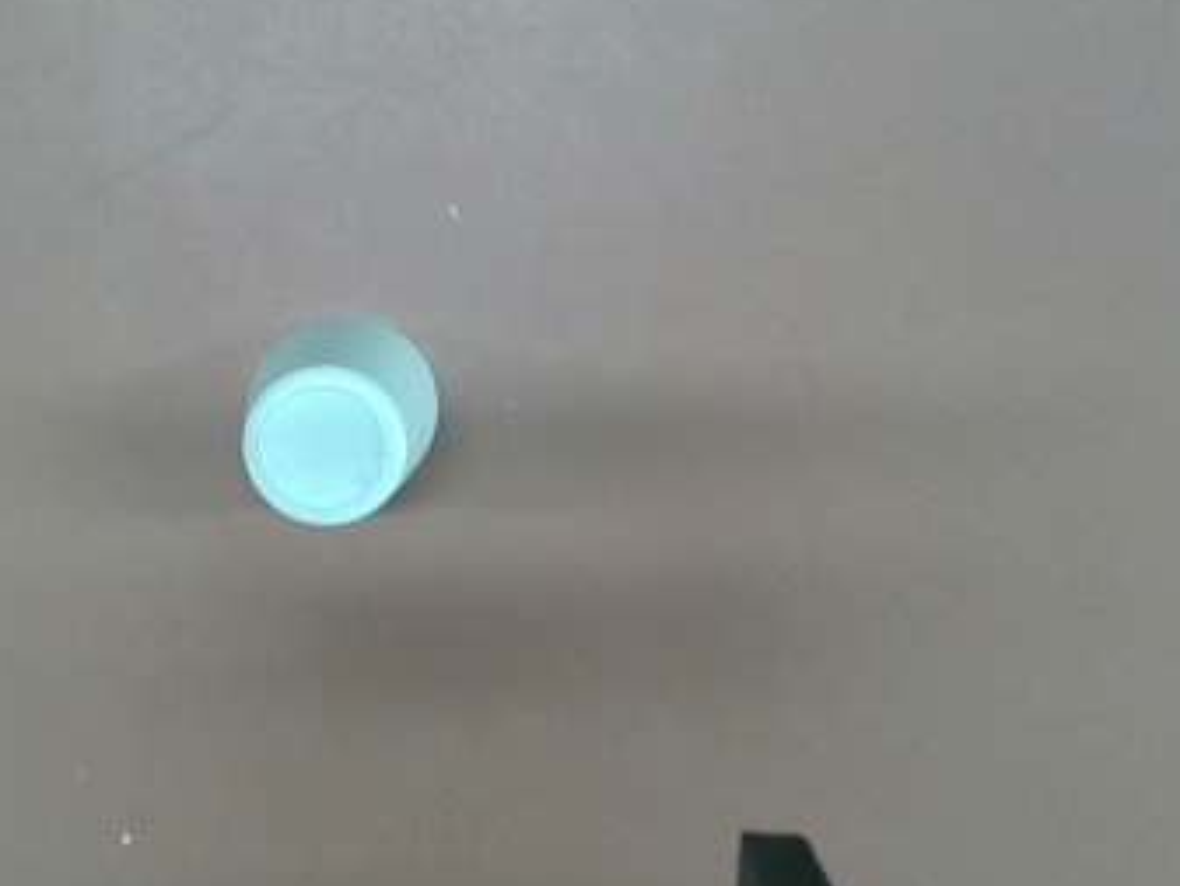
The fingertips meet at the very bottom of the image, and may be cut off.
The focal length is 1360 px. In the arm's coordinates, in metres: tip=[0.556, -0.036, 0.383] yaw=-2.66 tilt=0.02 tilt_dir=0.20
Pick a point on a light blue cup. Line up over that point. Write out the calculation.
Light blue cup: at (344, 404)
Where the gripper would land: (419, 438)
Gap right in the picture: about -0.024 m
Gap up in the picture: about 0.017 m
Picture right, in the arm's axes = (cos(yaw), sin(yaw)) = (cos(-2.66), sin(-2.66)) = (-0.886, -0.463)
Picture up, in the arm's axes = (-sin(yaw), cos(yaw)) = (0.463, -0.886)
Move = gap right * picture right + gap up * picture up = -0.024 * (-0.886, -0.463) + 0.017 * (0.463, -0.886) = (0.029, -0.004) m
Target = tip + move = (0.556, -0.036) + (0.029, -0.004) = (0.585, -0.040) m
Distance to move = sqrt(0.029^2 + (-0.004)^2) = 0.029 m
Lined up to begin with (within 0.02 m)? 0.029 >= 0.02, so no
